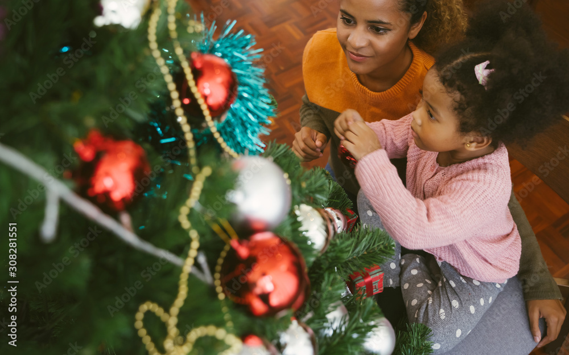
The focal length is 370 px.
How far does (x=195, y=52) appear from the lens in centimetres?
40

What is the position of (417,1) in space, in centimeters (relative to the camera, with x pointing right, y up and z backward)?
(31, 41, -88)

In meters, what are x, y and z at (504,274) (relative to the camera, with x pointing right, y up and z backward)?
(0.48, -0.21, -0.82)

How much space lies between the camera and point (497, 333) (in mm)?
812

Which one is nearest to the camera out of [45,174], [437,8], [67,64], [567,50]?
[45,174]

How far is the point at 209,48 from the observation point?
444mm

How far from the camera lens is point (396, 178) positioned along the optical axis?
2.32 ft

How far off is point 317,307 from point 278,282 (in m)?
0.13

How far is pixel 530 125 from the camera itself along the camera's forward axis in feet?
2.30

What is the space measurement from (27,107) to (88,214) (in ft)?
0.27

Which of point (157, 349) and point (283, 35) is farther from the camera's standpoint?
point (283, 35)

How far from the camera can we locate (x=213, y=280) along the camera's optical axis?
38 centimetres

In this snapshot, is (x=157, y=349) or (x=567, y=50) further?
(x=567, y=50)

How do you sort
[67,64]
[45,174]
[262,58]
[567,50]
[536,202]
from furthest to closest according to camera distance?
[262,58] > [536,202] > [567,50] > [67,64] > [45,174]

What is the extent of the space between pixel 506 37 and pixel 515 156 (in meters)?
0.39

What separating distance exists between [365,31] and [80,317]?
2.79ft

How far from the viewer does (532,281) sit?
842 mm

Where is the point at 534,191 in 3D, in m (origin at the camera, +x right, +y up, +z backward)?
(1.08, -0.06, -1.62)

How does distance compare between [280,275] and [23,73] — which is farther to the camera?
[280,275]

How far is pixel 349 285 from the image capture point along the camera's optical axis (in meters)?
0.66

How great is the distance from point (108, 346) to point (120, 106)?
0.80ft

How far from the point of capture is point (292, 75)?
6.46 ft

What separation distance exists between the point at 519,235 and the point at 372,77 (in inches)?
21.5
